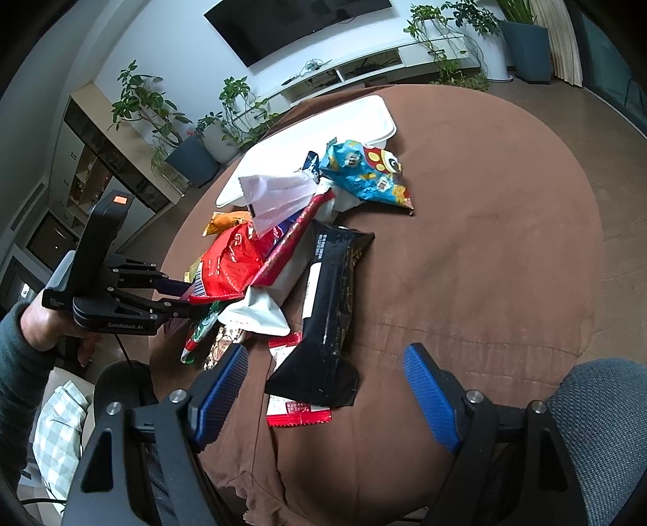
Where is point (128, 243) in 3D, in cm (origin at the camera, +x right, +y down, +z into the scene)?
(-328.9, -63.2, 318.0)

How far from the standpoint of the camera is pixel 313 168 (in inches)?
9.89

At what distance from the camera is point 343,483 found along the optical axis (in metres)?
0.109

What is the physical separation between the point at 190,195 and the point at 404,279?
2.986 meters

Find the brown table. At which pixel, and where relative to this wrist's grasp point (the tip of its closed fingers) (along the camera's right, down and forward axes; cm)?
(485, 263), offset (10.9, -4.8, 1.3)

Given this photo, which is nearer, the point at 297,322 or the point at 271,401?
the point at 271,401

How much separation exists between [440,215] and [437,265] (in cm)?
4.9

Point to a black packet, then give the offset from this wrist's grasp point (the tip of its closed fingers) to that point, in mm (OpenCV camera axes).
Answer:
[328,316], offset (1, -17, 9)

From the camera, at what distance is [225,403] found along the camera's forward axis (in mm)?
78

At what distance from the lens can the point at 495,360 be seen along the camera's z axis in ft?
0.360

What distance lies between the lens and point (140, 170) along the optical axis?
6.939 feet

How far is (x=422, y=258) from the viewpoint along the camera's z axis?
0.557 ft

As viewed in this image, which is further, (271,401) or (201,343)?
(201,343)

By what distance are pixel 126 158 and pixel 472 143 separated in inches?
128.38

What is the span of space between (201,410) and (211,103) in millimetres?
2631

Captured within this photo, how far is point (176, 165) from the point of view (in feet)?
6.796

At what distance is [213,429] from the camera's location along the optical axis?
0.064m

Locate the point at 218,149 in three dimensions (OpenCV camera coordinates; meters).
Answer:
(-1.018, -1.271, 1.988)

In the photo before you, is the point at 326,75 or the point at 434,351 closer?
the point at 434,351
